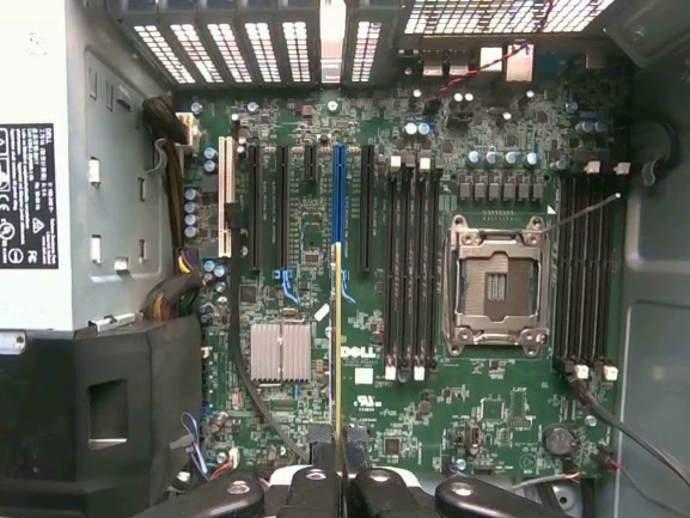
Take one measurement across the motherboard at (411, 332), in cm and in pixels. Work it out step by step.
Actual span ≈ 29.0 cm
Endpoints: (404, 83), (415, 470)
Span in pixels = √((415 − 404)² + (470 − 83)²) = 387 px
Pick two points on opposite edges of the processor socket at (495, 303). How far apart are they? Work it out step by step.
Actual span ≈ 8.4 cm
Endpoints: (495, 344), (496, 229)
Span in pixels = √((496 − 495)² + (344 − 229)²) = 115 px
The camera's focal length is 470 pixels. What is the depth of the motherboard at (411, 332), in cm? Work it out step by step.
Distance = focal length × actual span / span in pixels = 470 × 29.0 / 387 = 35.2 cm
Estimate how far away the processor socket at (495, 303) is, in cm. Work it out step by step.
Distance = focal length × actual span / span in pixels = 470 × 8.4 / 115 = 34.3 cm
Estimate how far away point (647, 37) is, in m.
0.268
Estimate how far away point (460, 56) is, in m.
0.322
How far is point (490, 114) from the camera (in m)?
0.341
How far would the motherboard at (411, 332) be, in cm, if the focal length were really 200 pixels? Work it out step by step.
Distance = focal length × actual span / span in pixels = 200 × 29.0 / 387 = 15.0 cm
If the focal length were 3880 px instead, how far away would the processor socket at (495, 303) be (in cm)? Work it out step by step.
Distance = focal length × actual span / span in pixels = 3880 × 8.4 / 115 = 283.4 cm
